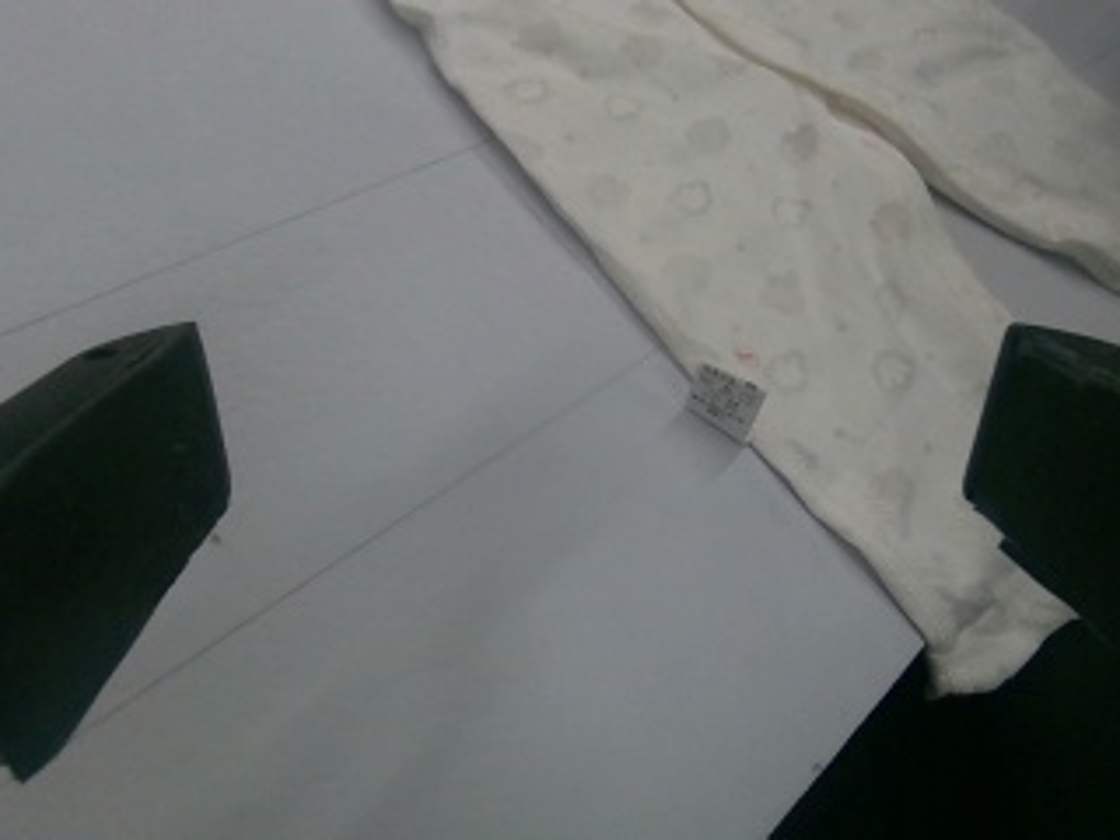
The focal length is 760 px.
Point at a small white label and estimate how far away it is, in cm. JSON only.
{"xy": [726, 400], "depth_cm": 20.6}
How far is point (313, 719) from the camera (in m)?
0.16
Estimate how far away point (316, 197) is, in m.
0.22
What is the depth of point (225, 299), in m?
0.20
